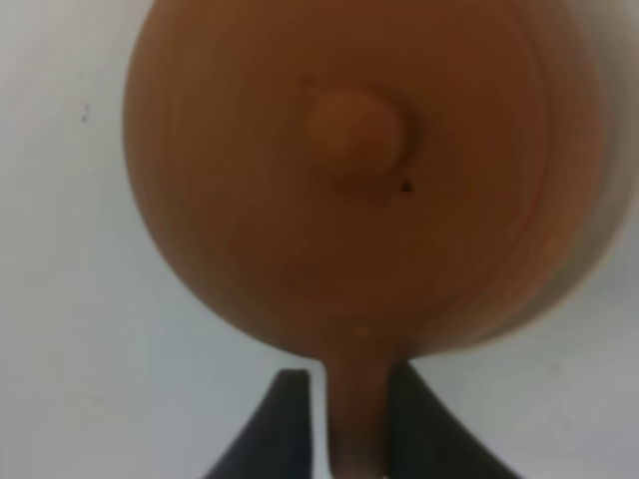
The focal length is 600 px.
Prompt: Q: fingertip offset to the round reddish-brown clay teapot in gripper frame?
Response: right: 7 millimetres, up: 33 millimetres, forward: 46 millimetres

